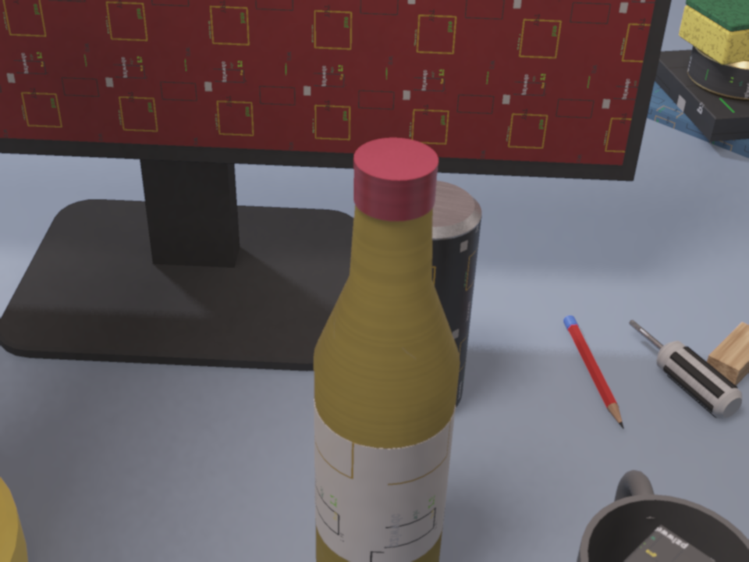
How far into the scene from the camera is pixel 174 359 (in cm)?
60.9

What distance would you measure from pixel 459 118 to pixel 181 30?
16.7cm

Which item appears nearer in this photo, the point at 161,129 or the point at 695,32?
the point at 161,129

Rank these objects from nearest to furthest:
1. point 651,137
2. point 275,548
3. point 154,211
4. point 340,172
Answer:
point 275,548 < point 154,211 < point 340,172 < point 651,137

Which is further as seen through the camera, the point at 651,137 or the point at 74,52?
the point at 651,137

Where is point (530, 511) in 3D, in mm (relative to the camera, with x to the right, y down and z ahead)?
(81, 121, 531)

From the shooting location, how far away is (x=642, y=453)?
566 millimetres

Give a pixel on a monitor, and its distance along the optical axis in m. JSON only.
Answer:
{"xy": [282, 111], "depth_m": 0.597}

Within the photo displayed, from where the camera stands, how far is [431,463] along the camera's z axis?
0.422 m

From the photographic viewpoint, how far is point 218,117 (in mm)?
601

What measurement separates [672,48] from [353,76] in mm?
546

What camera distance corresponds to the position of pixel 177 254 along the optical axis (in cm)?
67.4

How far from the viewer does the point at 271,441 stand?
566mm

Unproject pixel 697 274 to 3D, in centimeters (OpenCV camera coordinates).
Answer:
(22.5, -0.5, 70.5)

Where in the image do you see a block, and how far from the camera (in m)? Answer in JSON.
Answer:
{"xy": [733, 354], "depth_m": 0.612}

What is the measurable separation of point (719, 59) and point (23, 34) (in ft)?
1.769

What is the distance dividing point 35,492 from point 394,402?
0.789 ft

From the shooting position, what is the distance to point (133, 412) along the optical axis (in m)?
0.581

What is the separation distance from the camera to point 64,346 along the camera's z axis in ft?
2.002
